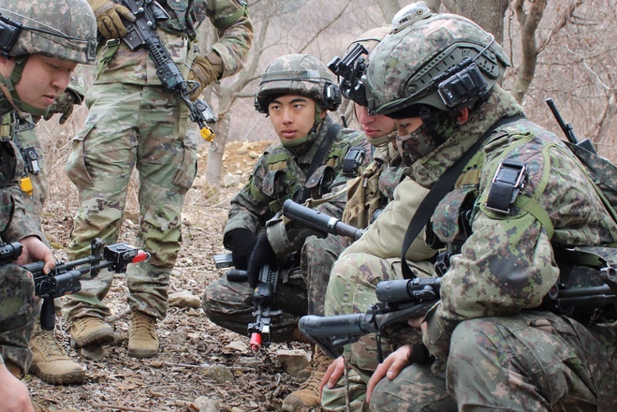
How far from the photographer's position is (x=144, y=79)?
491cm

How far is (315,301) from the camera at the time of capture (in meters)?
4.02

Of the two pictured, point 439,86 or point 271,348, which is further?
point 271,348

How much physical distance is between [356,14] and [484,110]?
17.4 m

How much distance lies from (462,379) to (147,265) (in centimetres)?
282

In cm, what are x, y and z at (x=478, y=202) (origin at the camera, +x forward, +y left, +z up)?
(264, -56, 1)

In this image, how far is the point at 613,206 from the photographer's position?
2.89m

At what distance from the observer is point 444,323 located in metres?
2.63

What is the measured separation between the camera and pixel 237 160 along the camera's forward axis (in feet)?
63.0

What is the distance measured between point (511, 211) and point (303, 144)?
2.43m

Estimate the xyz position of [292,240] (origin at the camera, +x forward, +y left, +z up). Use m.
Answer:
(4.43, 0.09, -0.19)

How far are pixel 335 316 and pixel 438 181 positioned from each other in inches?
25.5

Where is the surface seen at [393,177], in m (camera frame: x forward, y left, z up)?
(3.67, -0.39, 0.13)

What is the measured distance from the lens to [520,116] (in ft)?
10.0

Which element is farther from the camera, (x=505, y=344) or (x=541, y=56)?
(x=541, y=56)

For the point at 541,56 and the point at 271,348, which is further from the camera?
the point at 541,56

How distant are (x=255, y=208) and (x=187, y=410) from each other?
1538 mm

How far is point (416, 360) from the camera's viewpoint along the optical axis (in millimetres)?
2938

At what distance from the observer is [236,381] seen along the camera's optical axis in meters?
4.46

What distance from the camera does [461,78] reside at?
2841 millimetres

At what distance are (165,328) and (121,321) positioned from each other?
32 cm

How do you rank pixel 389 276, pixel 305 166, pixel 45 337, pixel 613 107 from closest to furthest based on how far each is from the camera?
pixel 389 276 → pixel 45 337 → pixel 305 166 → pixel 613 107

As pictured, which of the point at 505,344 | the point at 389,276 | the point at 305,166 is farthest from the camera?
the point at 305,166
